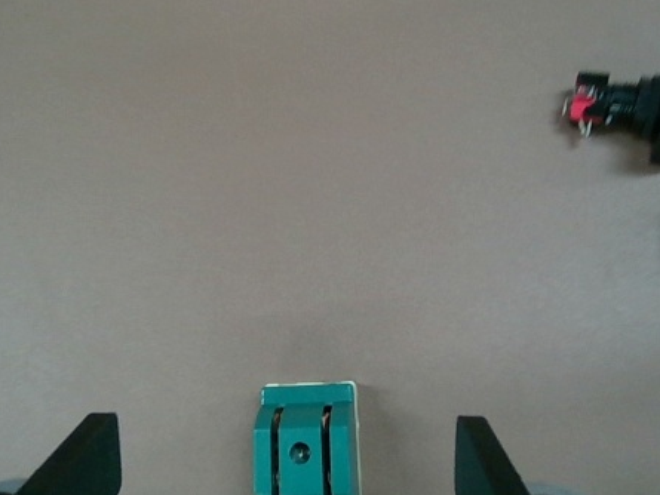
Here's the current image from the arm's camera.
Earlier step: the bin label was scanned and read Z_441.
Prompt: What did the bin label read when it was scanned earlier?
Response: The bin label read Z_441.

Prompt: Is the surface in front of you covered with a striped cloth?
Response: No, it's plain.

Prompt: Which one is more in the foreground, point <48, 65> or the spot at pixel <307, 469>? Return JSON.
Response: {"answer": "spot at pixel <307, 469>"}

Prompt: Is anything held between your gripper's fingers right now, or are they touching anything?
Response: No, nothing.

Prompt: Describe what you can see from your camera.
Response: A plain greyish-beige surface fills most of the view. A teal block-like part with two dark slots and a round screw-like hole sits at the bottom, between two dark gripper fingers. At the upper right, a black and red part with metal tabs is partly cut off by the edge of the photo.

